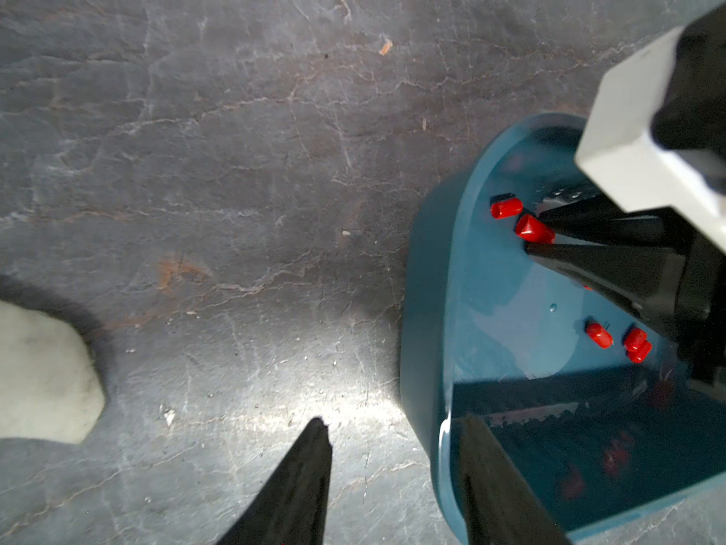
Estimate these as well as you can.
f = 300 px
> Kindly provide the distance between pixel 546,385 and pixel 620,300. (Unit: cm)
7.3 centimetres
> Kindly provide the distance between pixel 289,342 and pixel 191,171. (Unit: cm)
8.2 centimetres
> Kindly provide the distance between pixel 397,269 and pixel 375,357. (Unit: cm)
4.6 centimetres
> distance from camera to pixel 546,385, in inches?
7.7 inches
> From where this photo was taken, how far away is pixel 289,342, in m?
0.151 metres
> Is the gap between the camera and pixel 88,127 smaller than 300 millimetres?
yes
